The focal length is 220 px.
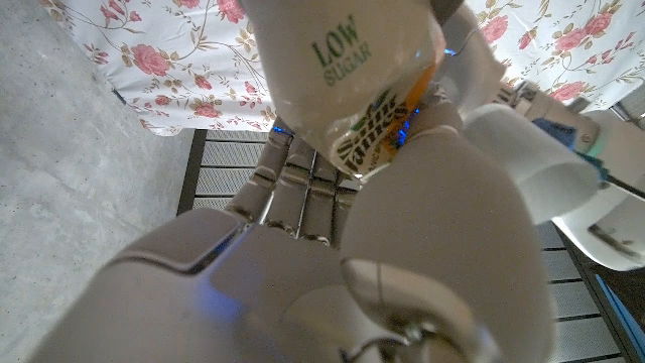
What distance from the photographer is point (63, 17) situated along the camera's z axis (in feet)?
1.606

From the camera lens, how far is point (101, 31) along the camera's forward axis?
515 millimetres

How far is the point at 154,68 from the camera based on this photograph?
58.9 centimetres

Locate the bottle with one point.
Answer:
(348, 75)

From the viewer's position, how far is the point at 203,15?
1.609 feet

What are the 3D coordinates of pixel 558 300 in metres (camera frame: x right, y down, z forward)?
(1.442, 0.641, 1.389)

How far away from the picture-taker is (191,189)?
140.0 cm

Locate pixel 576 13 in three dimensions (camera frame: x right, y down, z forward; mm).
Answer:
(554, -359, 495)

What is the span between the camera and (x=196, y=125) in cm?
76.3

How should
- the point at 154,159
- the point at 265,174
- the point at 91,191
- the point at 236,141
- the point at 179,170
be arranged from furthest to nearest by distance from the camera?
the point at 236,141 → the point at 179,170 → the point at 154,159 → the point at 91,191 → the point at 265,174

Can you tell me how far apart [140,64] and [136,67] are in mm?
18

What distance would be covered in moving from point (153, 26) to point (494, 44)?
2.640 ft

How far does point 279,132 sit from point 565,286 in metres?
2.109

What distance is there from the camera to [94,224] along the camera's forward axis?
74.9cm

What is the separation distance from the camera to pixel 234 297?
0.170 feet

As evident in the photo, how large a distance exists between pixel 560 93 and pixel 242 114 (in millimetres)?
971

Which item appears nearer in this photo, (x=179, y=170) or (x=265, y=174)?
(x=265, y=174)

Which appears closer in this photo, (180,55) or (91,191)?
(180,55)
